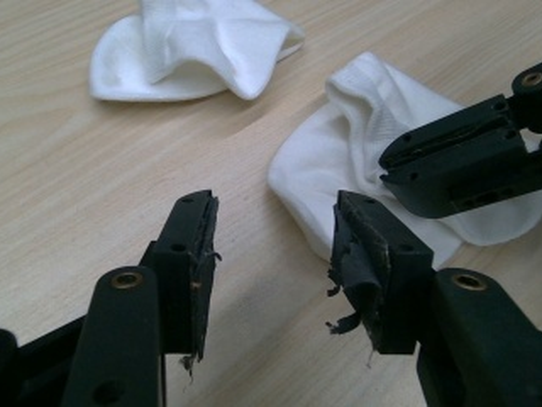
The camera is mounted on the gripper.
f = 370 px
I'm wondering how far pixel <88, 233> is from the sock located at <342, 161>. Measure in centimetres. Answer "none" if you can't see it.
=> 10.2 cm.
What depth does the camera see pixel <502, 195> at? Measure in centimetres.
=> 11.1 cm.
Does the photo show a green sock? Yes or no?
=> No.
